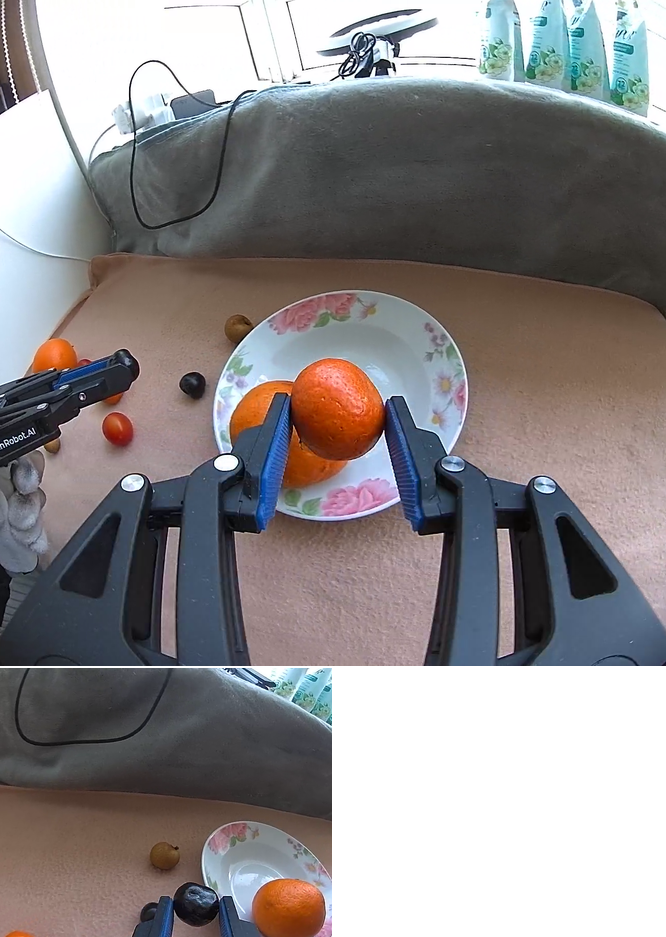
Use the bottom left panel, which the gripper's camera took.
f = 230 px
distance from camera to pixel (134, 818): 285 millimetres
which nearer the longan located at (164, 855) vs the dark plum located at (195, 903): the dark plum
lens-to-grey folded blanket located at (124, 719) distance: 250 millimetres
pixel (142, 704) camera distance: 244 millimetres
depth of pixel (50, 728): 239 millimetres
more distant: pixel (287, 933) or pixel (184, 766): pixel (184, 766)
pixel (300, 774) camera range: 325 millimetres
